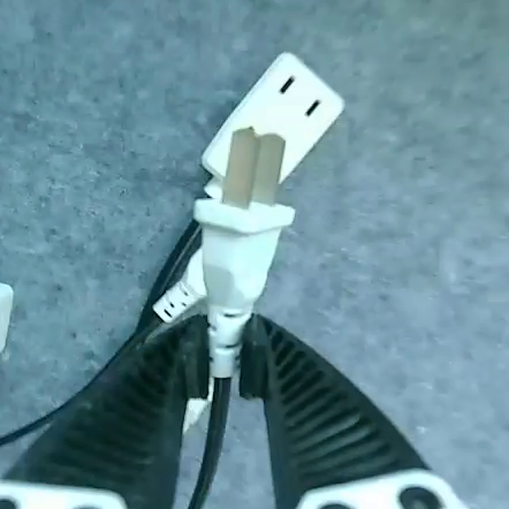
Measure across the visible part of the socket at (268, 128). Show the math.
Physical size: about 2.8 cm
Endpoints: (239, 104), (304, 157)
Size in pixels = sqrt((304 - 239)^2 + (157 - 104)^2) = 84 px
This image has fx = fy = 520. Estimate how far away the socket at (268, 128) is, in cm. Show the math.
Depth = focal length * physical size / size in pixels = 520 * 2.8 / 84 = 17.3 cm
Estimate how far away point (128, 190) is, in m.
0.197
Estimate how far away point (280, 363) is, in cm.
11.0
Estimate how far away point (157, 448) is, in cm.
8.6
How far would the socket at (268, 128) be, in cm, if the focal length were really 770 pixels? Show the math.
Depth = focal length * physical size / size in pixels = 770 * 2.8 / 84 = 25.7 cm
